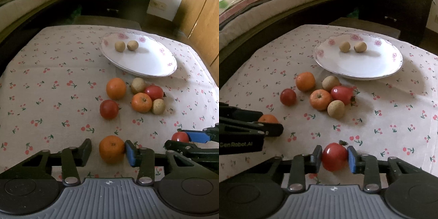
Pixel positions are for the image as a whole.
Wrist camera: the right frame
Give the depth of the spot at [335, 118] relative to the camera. 19.0 centimeters
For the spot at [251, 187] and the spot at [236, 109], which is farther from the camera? the spot at [236, 109]
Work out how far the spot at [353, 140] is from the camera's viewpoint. 17.5 centimeters
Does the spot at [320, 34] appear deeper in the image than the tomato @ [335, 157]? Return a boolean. true
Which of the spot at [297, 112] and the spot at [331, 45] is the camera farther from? the spot at [331, 45]
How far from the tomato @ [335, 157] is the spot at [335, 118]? 7.4 centimeters
